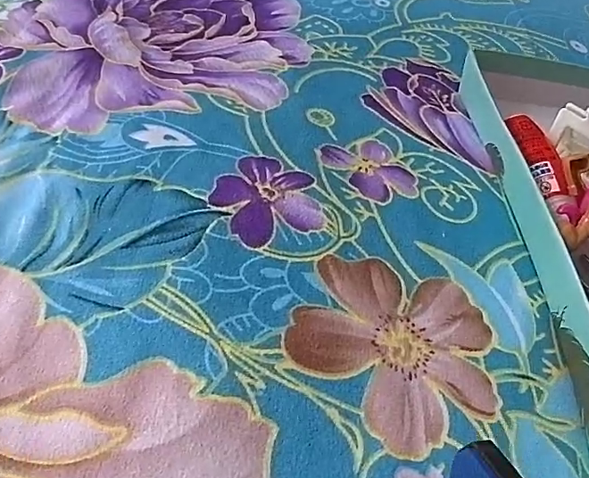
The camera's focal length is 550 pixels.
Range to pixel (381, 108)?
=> 277 mm
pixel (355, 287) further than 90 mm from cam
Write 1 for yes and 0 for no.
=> 1
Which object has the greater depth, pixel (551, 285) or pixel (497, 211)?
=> Pixel (497, 211)
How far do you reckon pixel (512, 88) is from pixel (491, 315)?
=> 160 mm
